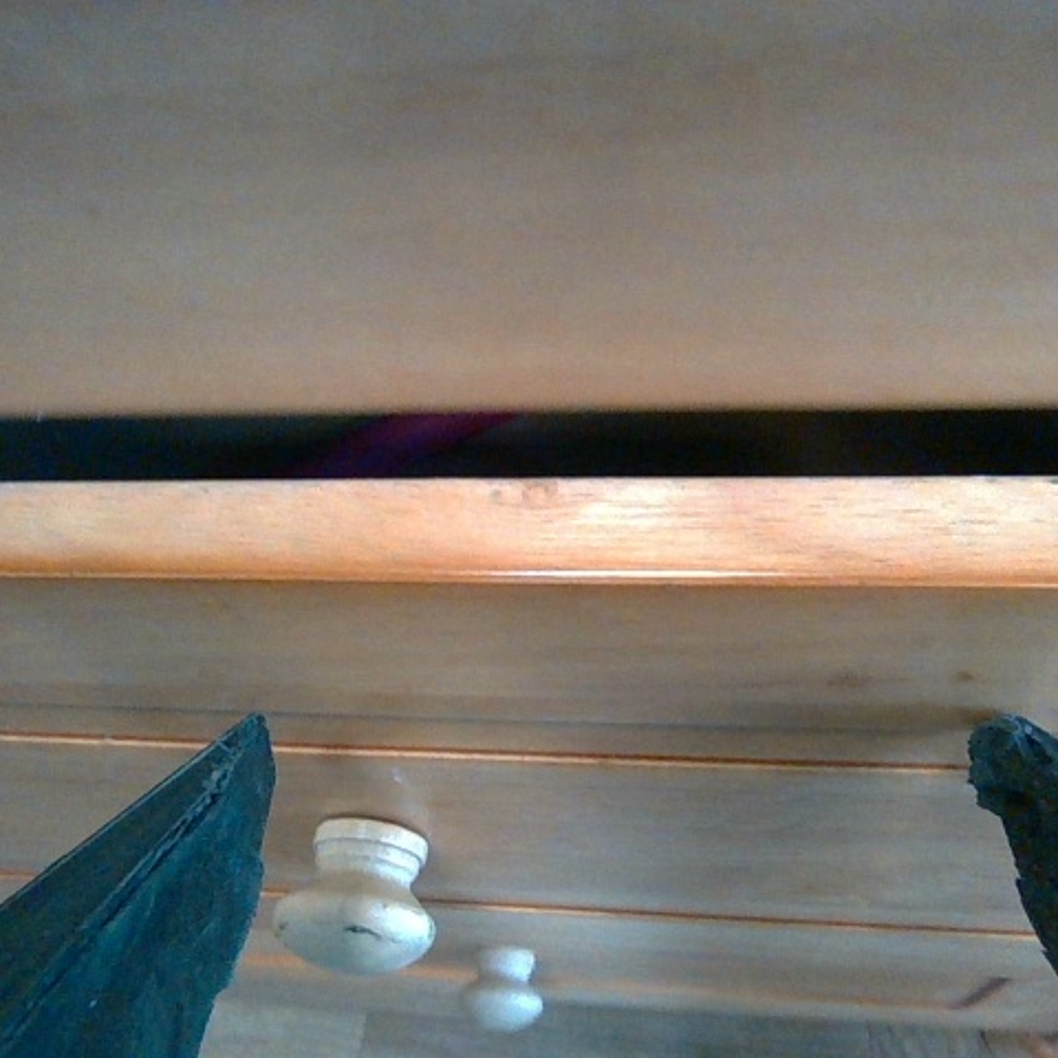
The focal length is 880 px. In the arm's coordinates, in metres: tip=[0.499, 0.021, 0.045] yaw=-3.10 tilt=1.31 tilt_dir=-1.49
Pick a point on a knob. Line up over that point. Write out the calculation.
Knob: pixel (358, 920)
Going straight down, the gripper lands at: (612, 736)
Offset right in the picture ≈ -0.036 m
Offset up in the picture ≈ -0.008 m
Picture right, in the arm's axes = (cos(yaw), sin(yaw)) = (cos(-3.10), sin(-3.10)) = (-0.999, -0.042)
Picture up, in the arm's axes = (-sin(yaw), cos(yaw)) = (0.042, -0.999)
Move = offset right × picture right + offset up × picture up = -0.036 × (-0.999, -0.042) + (-0.008) × (0.042, -0.999) = (0.036, 0.010) m
Target = tip + move = (0.499, 0.021) + (0.036, 0.010) = (0.535, 0.031) m
Length of the move = √(0.036² + 0.010²) = 0.037 m
Lined up before moving (within 0.02 m)? 0.037 ≥ 0.02, so no
